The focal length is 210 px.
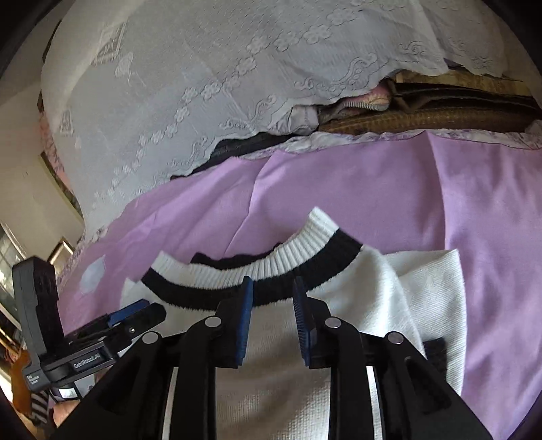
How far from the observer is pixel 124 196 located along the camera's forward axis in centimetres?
69.2

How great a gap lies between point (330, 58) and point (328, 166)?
0.772ft

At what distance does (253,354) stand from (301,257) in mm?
90

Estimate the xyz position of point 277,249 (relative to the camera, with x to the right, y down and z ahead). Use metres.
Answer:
(0.004, 0.019, 0.197)

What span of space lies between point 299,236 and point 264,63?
1.235 feet

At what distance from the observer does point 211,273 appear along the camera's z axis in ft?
0.708

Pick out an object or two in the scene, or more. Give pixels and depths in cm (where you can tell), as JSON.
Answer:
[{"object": "collar", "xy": [257, 271], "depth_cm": 19.2}, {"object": "folded sleeve", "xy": [430, 305], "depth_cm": 10.9}, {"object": "lace cover", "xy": [203, 85]}]

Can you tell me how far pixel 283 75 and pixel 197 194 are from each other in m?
0.303

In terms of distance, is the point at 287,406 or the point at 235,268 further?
the point at 235,268

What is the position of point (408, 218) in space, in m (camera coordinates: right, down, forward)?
(0.129, -0.011, 0.168)

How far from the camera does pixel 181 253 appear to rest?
0.982 feet

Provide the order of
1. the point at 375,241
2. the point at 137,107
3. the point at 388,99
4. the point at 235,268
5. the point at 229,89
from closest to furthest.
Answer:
the point at 375,241, the point at 235,268, the point at 388,99, the point at 229,89, the point at 137,107

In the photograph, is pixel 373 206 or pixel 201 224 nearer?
pixel 373 206

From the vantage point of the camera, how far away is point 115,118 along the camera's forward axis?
1.538 feet

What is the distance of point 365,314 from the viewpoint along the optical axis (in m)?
0.109

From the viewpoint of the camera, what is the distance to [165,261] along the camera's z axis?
0.814 ft

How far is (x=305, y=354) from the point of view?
0.068 meters

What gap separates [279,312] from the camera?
14.9 centimetres
